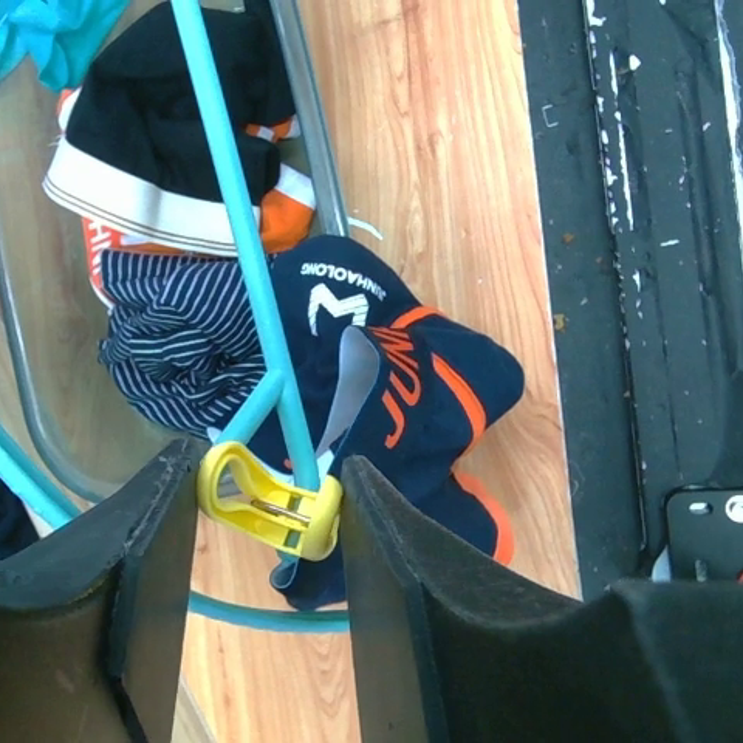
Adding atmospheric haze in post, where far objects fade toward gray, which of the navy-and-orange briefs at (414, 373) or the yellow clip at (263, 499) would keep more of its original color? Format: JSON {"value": "the yellow clip"}
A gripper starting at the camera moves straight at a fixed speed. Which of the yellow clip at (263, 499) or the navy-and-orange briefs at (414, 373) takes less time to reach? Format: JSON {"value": "the yellow clip"}
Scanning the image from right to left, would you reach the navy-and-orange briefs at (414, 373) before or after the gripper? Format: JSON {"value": "before"}
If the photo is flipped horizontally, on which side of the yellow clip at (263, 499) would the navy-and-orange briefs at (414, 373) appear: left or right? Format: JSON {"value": "left"}
